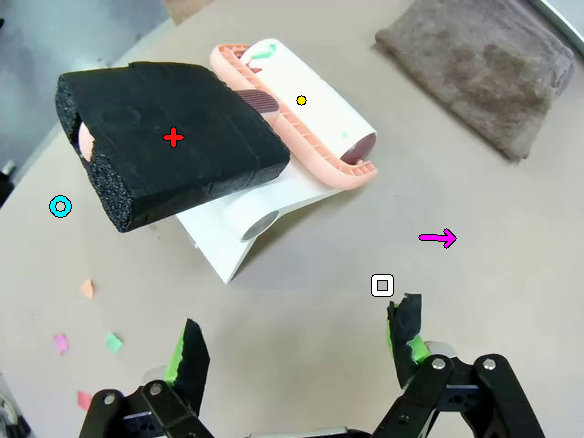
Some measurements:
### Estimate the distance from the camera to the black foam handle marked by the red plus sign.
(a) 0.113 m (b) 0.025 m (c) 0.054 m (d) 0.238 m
(a) 0.113 m

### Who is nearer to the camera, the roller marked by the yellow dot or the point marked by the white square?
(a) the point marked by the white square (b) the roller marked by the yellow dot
(b) the roller marked by the yellow dot

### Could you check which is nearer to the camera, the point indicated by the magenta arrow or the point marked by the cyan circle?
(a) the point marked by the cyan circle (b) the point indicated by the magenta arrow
(b) the point indicated by the magenta arrow

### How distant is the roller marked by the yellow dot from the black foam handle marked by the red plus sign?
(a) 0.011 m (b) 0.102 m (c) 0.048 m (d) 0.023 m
(b) 0.102 m

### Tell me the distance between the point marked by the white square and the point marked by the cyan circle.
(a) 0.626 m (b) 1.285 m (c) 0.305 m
(c) 0.305 m

